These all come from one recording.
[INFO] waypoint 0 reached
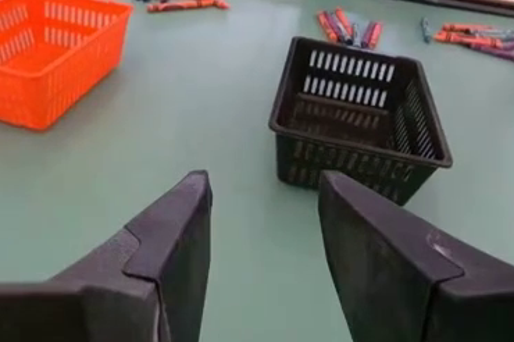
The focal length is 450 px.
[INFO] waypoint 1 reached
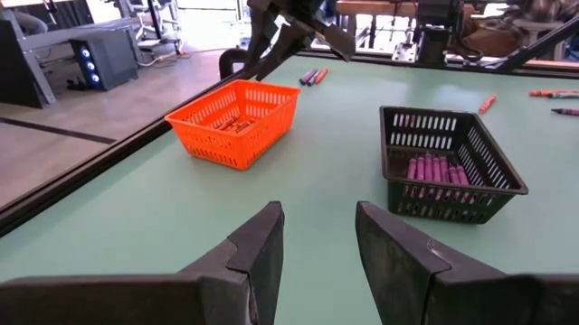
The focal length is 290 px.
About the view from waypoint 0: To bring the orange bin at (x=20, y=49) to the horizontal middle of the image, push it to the right.
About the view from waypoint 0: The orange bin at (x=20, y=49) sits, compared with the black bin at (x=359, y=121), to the left in the photo.
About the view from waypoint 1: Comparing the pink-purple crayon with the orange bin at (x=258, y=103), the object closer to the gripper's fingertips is the pink-purple crayon.
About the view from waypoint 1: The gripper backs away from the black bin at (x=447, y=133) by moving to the left.
